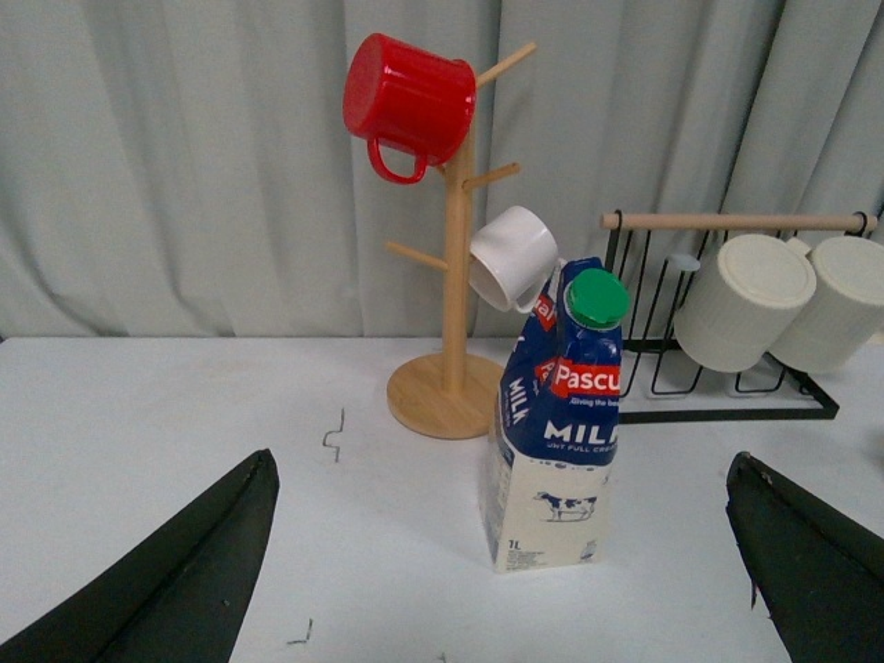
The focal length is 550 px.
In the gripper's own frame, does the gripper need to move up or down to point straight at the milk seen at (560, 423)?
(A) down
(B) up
A
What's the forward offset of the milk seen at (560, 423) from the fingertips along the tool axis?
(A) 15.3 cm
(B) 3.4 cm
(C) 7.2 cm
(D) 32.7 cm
A
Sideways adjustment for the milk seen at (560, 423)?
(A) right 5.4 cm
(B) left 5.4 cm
A
